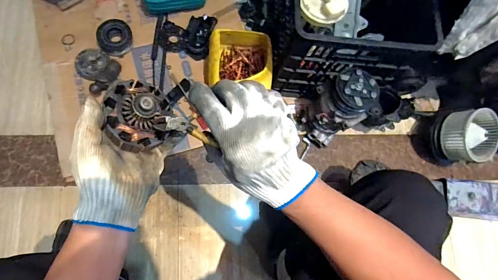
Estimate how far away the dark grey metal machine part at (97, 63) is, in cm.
87.9
